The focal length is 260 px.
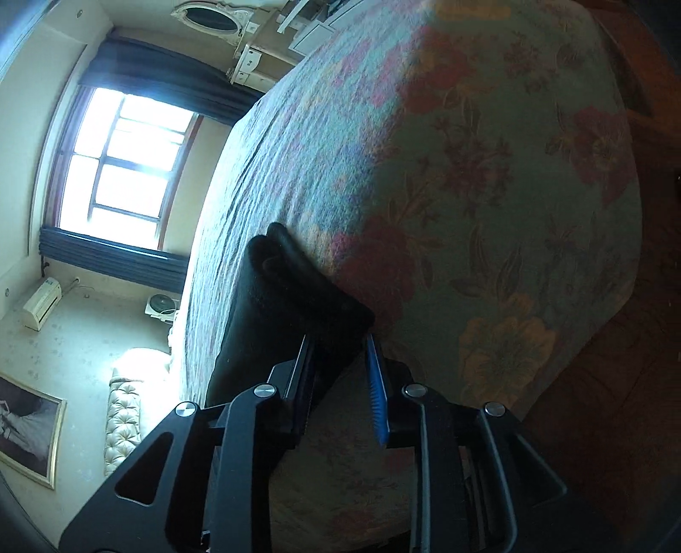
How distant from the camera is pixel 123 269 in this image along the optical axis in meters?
2.519

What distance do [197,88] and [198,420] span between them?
11.494 feet

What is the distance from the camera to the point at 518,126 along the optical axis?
0.112 m

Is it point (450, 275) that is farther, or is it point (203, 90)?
point (203, 90)

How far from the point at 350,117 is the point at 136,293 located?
3.799 meters

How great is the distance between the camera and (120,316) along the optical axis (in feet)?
7.783

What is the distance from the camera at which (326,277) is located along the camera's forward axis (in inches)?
6.44

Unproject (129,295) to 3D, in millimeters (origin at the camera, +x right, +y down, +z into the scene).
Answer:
(-2882, 273, 2709)

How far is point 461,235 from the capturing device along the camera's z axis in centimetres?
13.4

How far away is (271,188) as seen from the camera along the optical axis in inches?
11.49

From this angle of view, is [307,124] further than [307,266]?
Yes

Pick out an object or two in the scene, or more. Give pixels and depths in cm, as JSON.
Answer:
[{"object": "floral bed", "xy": [490, 221], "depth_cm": 13.0}]

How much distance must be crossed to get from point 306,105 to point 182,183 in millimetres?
3325

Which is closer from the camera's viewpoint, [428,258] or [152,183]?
[428,258]

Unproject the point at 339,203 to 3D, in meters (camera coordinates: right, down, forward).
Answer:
(-0.001, -0.047, 0.169)

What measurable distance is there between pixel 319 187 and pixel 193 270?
3.637ft

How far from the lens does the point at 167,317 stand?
102.11 inches

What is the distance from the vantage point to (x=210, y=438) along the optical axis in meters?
0.064
